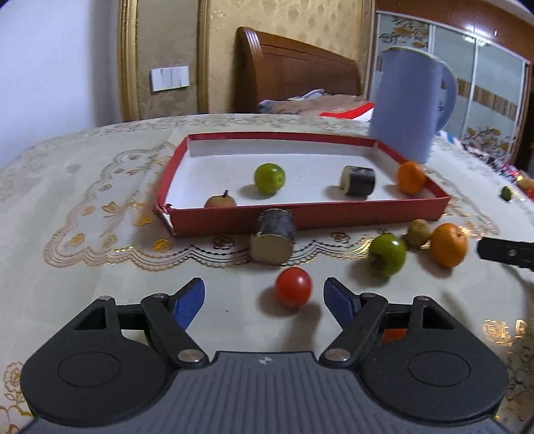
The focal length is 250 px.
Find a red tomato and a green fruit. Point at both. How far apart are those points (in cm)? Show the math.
Red tomato: pixel (294, 287), depth: about 15.4 cm
Green fruit: pixel (269, 178), depth: about 26.2 cm
Difference across the image: about 8.9 cm
Depth difference = 26.2 - 15.4 = 10.8 cm
Straight-line distance = sqrt(difference across the image^2 + depth difference^2) = sqrt(8.9^2 + 10.8^2) = 14.0 cm
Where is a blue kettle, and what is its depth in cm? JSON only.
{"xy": [406, 103], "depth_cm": 38.9}
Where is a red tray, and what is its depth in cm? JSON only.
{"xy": [300, 219], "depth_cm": 21.7}
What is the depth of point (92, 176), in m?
0.304
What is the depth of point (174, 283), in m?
0.171
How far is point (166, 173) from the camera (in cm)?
24.1
